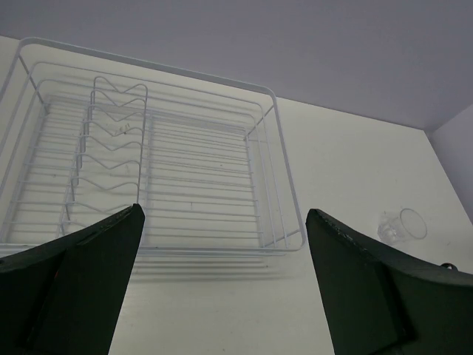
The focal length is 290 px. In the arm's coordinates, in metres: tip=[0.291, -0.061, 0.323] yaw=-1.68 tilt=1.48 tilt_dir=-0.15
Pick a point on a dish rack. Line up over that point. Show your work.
Dish rack: at (109, 132)
Where the gripper would land: (152, 311)
Gap right in the picture ≈ -0.122 m
Gap up in the picture ≈ 0.279 m
Picture right, in the arm's axes = (cos(yaw), sin(yaw)) = (cos(-1.68), sin(-1.68)) = (-0.109, -0.994)
Picture up, in the arm's axes = (-sin(yaw), cos(yaw)) = (0.994, -0.109)
Move = gap right × picture right + gap up × picture up = -0.122 × (-0.109, -0.994) + 0.279 × (0.994, -0.109) = (0.291, 0.091) m
Target = tip + move = (0.291, -0.061) + (0.291, 0.091) = (0.582, 0.030) m
Length of the move = √(0.291² + 0.091²) = 0.305 m
Lined up before the move (within 0.02 m)? 0.305 ≥ 0.02, so no
